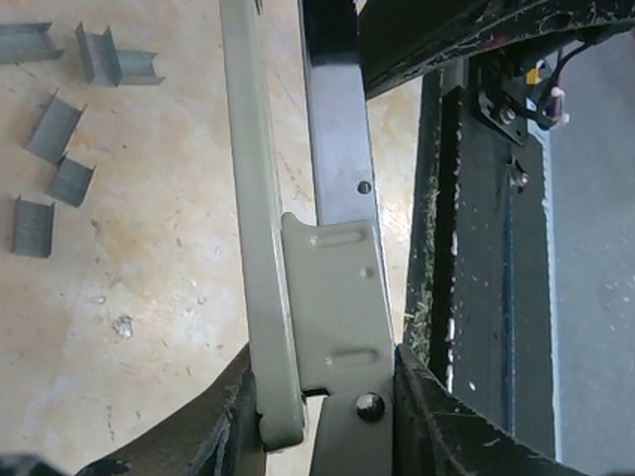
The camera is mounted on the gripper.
Is pixel <422, 230> further away from the camera than pixel <578, 388>? Return JSON.
Answer: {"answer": false}
Which one's further back, pixel <589, 100> or pixel <124, 415>? Return JSON.
Answer: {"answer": "pixel <589, 100>"}
Depth order question: does pixel <393, 145> come after pixel <372, 38> going away from the camera? Return JSON.
Answer: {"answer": true}
So how far away from us is pixel <472, 296> in this picture (centimetres)? Round it. Return JSON.
Answer: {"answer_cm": 40}
How far from pixel <124, 415> is pixel <393, 145> (centimetres)? Round it. Return JSON.
Answer: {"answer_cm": 25}
